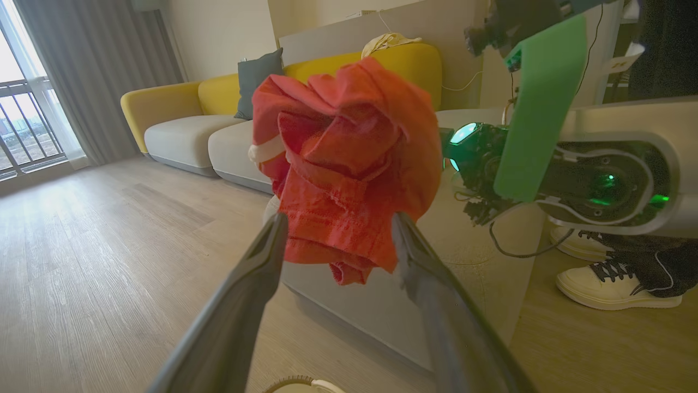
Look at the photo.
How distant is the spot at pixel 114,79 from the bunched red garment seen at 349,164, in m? 3.74 meters
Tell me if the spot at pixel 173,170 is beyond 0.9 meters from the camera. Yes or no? yes
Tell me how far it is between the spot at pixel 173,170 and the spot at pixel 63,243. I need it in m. 0.98 meters
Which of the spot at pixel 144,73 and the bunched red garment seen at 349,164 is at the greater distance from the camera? the spot at pixel 144,73
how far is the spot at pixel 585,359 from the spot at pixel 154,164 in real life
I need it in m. 3.02 meters
